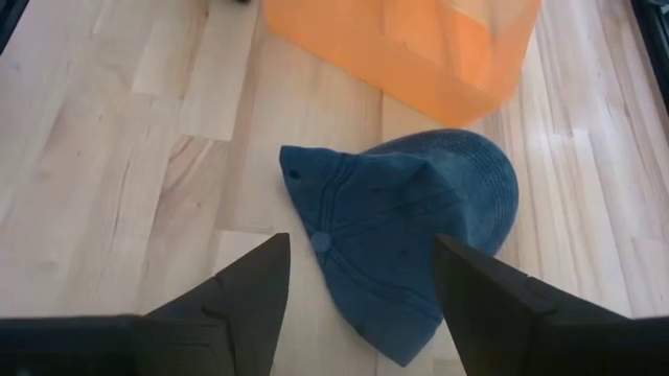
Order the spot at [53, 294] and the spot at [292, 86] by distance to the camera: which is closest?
spot at [53, 294]
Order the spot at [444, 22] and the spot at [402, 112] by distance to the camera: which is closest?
spot at [402, 112]
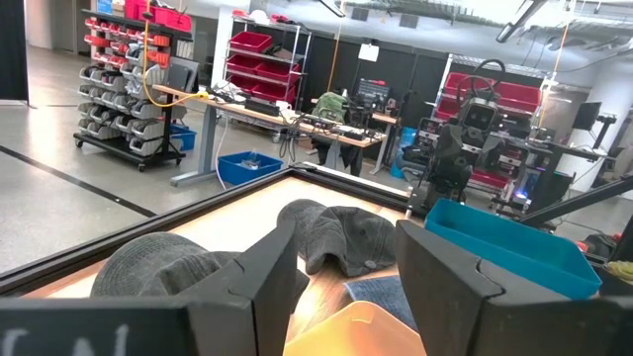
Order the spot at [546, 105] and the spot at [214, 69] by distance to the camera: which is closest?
spot at [546, 105]
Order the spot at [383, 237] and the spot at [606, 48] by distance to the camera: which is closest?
spot at [383, 237]
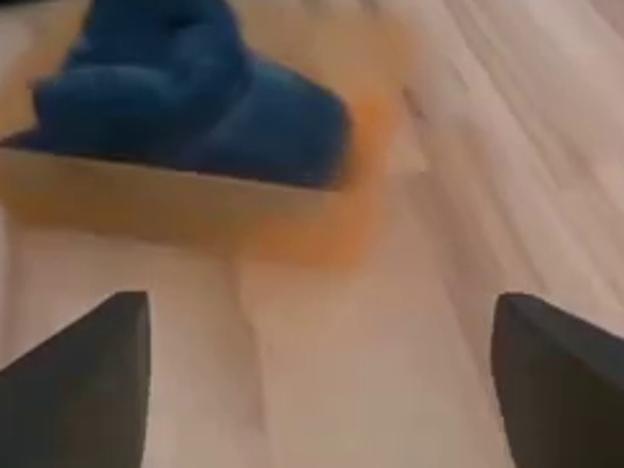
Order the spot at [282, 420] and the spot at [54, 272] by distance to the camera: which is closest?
spot at [282, 420]
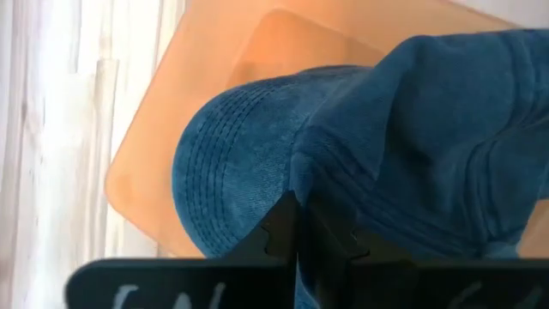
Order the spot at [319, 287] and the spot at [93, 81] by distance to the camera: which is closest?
spot at [319, 287]
